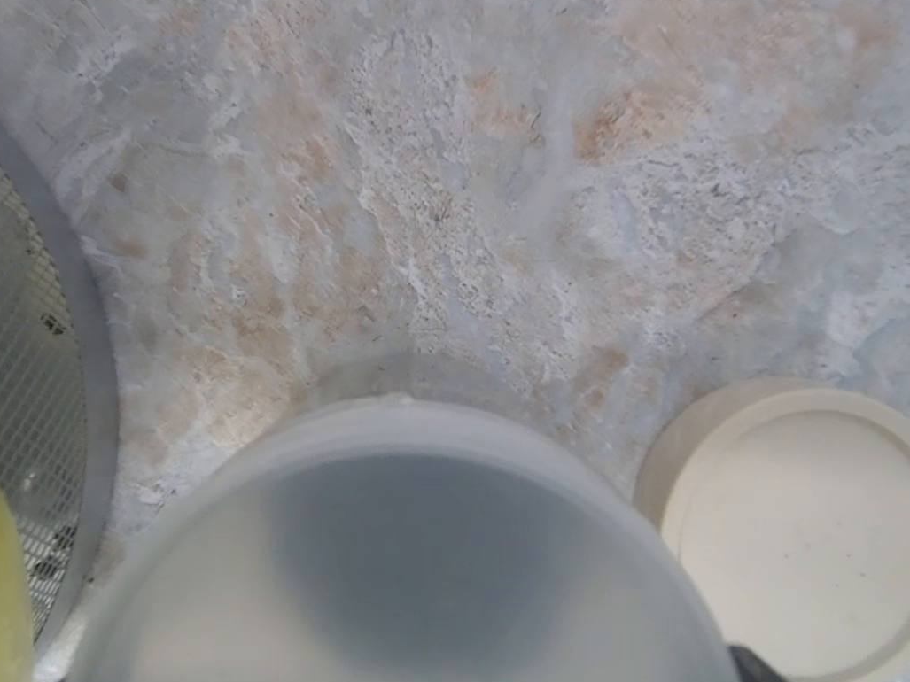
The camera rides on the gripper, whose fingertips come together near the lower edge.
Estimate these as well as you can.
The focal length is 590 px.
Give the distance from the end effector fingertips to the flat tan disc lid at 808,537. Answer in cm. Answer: 12.0 centimetres
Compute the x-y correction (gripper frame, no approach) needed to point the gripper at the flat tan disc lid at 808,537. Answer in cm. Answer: right: 10.0 centimetres; down: 2.8 centimetres
